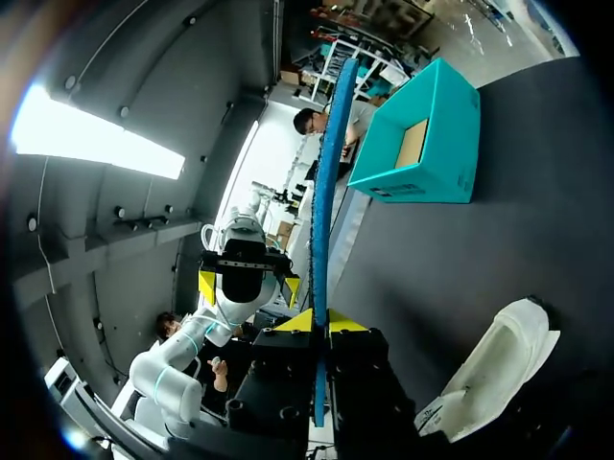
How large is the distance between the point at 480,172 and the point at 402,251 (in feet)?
0.880

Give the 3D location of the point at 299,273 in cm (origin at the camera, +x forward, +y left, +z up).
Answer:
(169.4, 19.0, -32.2)

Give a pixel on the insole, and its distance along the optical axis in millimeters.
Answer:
[328,172], 76 millimeters

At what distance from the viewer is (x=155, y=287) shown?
10.944 feet

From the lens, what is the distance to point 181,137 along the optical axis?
273.4 centimetres

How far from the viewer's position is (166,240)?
2832 mm

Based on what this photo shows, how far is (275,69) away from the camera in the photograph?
3512 mm

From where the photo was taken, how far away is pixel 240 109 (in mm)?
3993

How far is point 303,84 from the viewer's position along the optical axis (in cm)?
387.0

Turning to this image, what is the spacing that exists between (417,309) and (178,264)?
5.639 meters

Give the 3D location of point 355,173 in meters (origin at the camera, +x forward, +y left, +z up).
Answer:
(0.616, -0.106, 0.198)

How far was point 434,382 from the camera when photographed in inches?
8.99

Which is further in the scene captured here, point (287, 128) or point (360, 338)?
point (287, 128)

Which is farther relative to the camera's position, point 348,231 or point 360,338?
point 348,231

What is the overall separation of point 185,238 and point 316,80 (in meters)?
4.849

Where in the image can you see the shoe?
(494,368)

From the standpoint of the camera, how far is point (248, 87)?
12.698ft

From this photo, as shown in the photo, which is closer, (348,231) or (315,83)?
(348,231)

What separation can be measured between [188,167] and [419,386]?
15.356 ft
